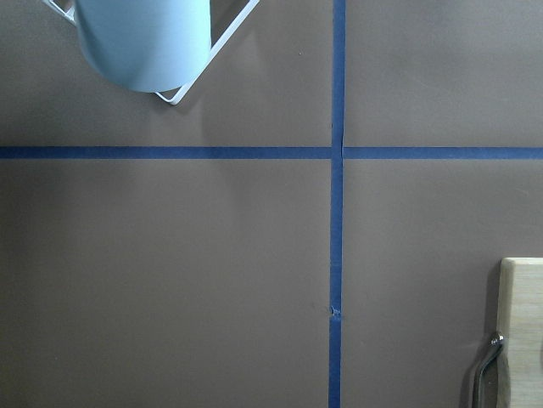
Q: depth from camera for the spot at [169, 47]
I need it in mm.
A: 206mm
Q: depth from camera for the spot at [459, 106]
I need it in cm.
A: 32cm
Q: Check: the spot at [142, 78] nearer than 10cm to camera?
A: No
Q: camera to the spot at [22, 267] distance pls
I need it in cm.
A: 33cm
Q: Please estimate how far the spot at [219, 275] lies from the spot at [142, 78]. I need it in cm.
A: 17cm
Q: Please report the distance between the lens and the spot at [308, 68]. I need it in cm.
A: 32cm
